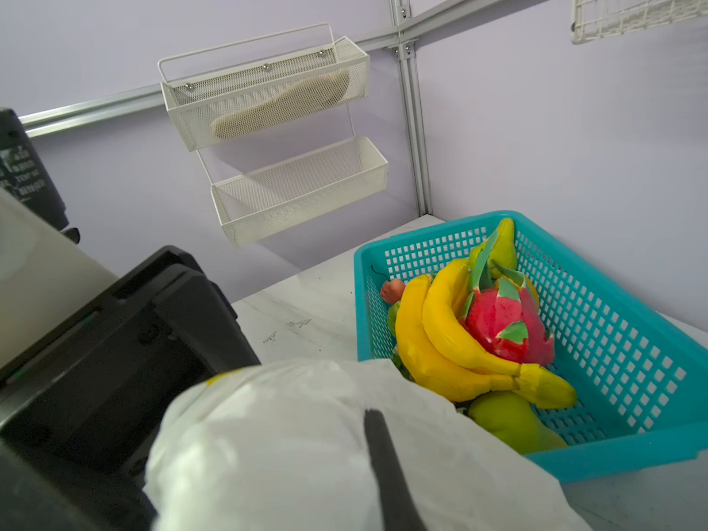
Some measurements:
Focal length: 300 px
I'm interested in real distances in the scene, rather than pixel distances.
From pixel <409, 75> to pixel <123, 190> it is 627 mm.
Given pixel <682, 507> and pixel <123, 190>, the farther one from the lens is pixel <123, 190>.
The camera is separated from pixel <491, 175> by 571 mm.
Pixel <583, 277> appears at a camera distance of 316 mm.
